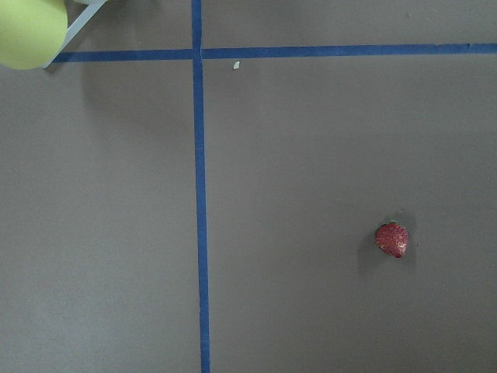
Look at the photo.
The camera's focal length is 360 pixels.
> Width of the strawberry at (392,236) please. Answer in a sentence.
The width across the strawberry at (392,236) works out to 3.1 cm.
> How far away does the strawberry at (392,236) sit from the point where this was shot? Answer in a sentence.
In camera coordinates, the strawberry at (392,236) has a depth of 34.4 cm.
